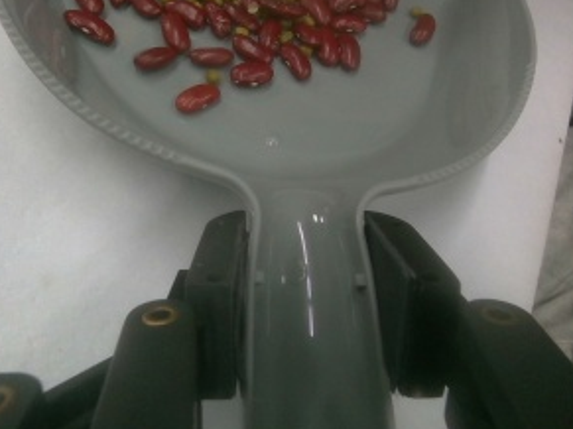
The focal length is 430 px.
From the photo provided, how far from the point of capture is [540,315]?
0.933 feet

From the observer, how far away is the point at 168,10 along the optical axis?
0.474 feet

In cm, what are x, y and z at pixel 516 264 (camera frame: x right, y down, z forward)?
(7.7, 1.7, 14.7)

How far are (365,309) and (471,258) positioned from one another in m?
0.075

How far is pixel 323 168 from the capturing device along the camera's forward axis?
5.08 inches

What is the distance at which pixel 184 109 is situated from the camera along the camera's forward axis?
0.127 meters

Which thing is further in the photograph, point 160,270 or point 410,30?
point 410,30

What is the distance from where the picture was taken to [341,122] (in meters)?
0.145

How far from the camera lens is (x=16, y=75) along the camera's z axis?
132 mm

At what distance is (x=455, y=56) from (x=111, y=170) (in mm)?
133

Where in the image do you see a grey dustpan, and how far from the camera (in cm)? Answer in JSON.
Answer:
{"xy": [319, 152], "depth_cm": 13.4}

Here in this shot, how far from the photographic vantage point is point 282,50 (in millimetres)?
152

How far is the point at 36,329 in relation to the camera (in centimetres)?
10.7

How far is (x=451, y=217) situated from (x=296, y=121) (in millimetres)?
62

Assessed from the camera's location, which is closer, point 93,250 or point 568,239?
point 93,250

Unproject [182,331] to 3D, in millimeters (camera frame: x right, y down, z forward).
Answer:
(-16, 18, 64)

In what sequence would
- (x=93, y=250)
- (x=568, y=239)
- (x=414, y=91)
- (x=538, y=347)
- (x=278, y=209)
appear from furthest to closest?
(x=568, y=239)
(x=414, y=91)
(x=93, y=250)
(x=278, y=209)
(x=538, y=347)

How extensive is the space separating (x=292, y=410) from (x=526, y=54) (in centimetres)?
13.0
